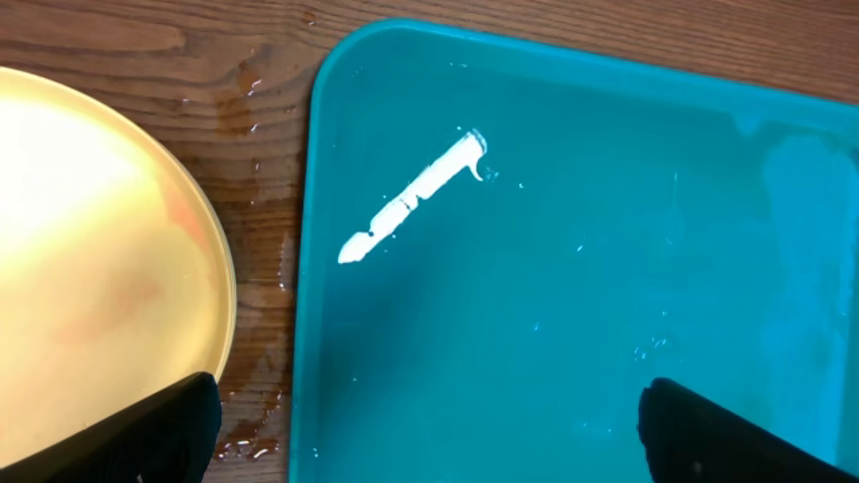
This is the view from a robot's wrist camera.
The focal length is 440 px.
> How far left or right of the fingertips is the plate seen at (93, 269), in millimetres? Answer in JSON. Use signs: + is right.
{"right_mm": -151}
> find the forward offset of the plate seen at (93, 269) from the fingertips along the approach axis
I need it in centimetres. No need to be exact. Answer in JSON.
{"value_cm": 10}
